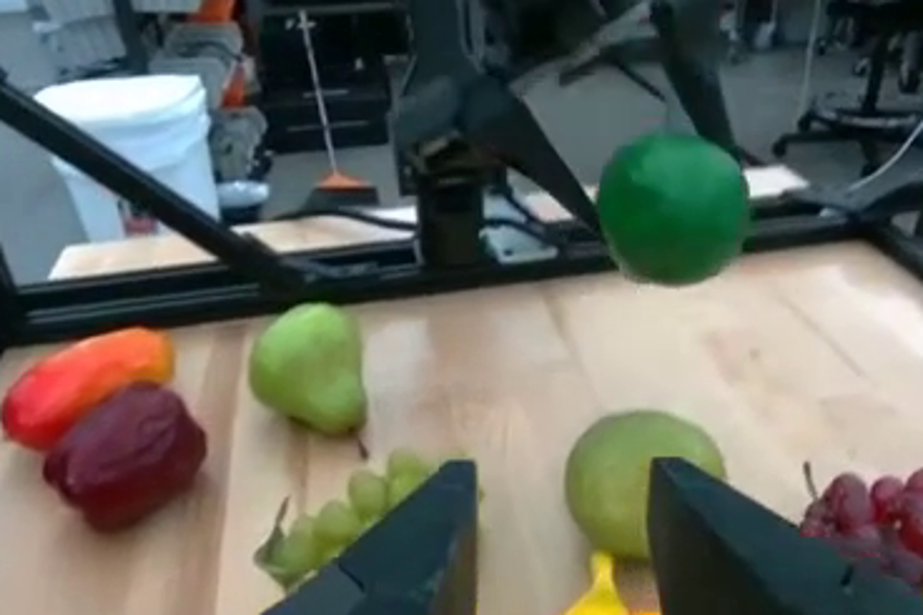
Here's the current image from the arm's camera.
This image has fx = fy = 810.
the green round fruit at (670, 194) aperture needed:
6.2 cm
